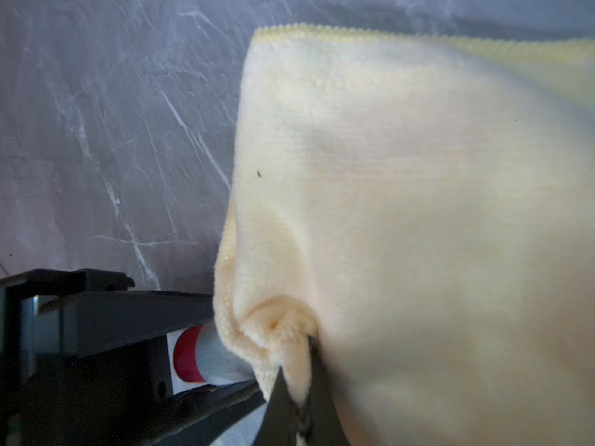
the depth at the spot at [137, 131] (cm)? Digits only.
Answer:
17.4
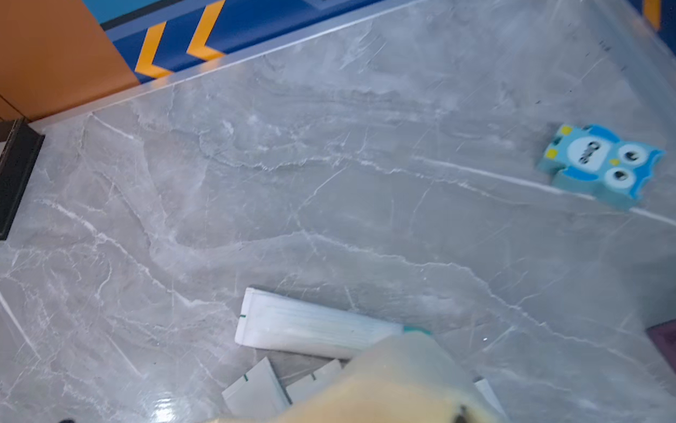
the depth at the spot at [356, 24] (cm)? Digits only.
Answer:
48.3
